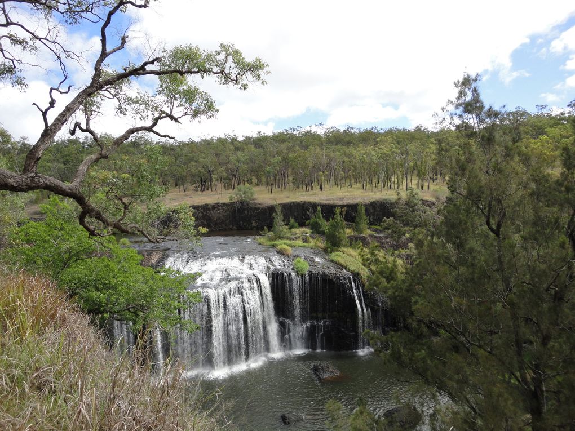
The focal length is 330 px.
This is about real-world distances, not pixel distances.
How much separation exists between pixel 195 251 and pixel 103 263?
13954 mm

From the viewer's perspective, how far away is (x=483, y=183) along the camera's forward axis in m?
6.89

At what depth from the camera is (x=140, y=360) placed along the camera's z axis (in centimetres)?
334

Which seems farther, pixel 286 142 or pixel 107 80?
pixel 286 142

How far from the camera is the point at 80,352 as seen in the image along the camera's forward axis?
3148 mm

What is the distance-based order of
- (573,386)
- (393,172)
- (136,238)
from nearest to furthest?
(573,386), (136,238), (393,172)

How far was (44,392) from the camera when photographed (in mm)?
2688

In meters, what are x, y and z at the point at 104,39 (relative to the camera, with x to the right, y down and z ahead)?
(-3.28, -3.15, 5.98)

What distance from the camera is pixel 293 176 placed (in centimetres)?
5628

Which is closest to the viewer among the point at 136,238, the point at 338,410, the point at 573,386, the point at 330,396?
the point at 573,386

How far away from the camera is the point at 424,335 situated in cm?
820

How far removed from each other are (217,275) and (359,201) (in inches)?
955

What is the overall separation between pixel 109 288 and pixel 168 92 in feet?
16.1

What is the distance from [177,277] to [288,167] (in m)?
44.3

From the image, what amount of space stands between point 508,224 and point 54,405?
25.3ft

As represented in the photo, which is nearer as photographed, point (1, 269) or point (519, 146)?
point (1, 269)

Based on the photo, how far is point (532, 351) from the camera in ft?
18.9

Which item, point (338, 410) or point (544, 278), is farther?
point (338, 410)

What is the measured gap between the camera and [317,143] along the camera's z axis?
7000cm

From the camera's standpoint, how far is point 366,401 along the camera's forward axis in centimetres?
1177

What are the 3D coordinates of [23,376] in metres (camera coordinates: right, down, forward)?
(-2.13, 1.30, 2.70)

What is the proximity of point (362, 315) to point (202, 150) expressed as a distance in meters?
55.1

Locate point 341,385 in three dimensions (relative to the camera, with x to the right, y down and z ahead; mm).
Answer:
(2079, 6551, 12883)
